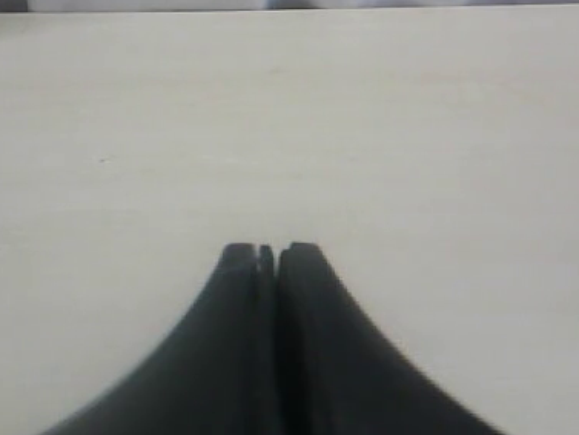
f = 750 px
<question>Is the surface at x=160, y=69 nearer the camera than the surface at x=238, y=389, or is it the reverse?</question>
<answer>The surface at x=238, y=389.</answer>
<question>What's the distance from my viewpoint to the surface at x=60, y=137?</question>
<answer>502 millimeters.</answer>
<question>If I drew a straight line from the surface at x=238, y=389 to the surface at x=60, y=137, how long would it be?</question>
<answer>456 millimeters.</answer>
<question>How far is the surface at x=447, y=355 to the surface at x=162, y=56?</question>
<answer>353 millimeters.</answer>
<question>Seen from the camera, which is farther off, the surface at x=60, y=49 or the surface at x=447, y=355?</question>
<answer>The surface at x=60, y=49.</answer>
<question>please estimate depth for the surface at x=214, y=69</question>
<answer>581 millimeters.</answer>
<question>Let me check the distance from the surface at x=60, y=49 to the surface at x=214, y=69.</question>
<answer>130 millimeters.</answer>
